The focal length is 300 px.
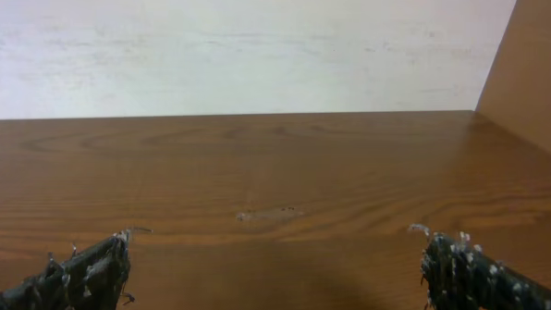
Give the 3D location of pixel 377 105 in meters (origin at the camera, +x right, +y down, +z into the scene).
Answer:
(0.225, -0.108, 0.666)

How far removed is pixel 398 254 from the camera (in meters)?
0.32

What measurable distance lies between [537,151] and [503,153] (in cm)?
7.0

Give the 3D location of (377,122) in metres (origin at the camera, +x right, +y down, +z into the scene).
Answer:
(0.209, -0.066, 0.619)

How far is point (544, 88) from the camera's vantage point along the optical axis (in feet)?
1.78

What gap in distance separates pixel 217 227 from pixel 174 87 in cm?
34.8

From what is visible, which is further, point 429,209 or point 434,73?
point 434,73

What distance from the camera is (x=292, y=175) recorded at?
0.44 m

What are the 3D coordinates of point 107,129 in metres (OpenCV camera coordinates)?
(-0.311, -0.048, 0.548)

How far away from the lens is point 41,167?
0.44 meters

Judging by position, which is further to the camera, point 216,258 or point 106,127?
point 106,127

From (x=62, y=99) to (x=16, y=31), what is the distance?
0.415 feet

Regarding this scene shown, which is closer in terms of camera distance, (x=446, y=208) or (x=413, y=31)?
(x=446, y=208)

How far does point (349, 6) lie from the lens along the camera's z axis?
0.56 metres

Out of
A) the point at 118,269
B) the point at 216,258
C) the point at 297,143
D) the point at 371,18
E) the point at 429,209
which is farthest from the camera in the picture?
the point at 371,18

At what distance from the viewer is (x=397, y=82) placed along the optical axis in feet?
2.11

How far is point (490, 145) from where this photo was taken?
55.1 cm

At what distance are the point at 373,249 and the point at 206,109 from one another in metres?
0.43

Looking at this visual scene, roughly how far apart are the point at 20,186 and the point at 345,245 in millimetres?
432

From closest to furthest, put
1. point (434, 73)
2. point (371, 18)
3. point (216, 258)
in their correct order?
point (216, 258) < point (371, 18) < point (434, 73)

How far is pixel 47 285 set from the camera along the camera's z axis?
0.194 ft

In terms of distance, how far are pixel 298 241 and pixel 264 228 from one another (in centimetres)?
4.2

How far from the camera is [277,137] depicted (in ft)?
1.79
